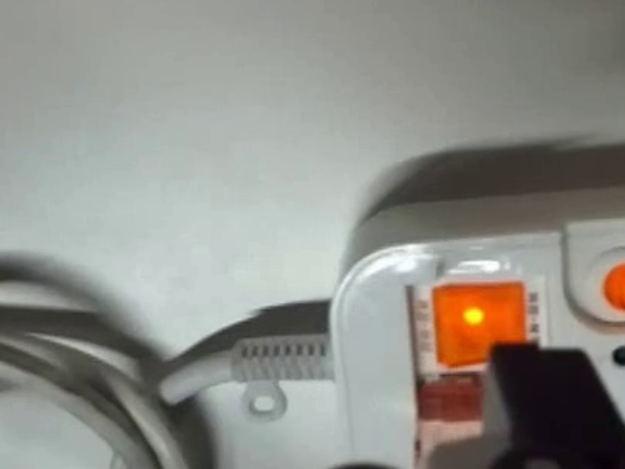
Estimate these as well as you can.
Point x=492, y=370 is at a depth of 16.3 cm.
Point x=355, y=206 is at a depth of 30.1 cm.
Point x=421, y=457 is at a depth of 27.4 cm.
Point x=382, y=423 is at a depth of 27.3 cm.
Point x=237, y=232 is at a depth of 30.7 cm.
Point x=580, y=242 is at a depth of 25.6 cm.
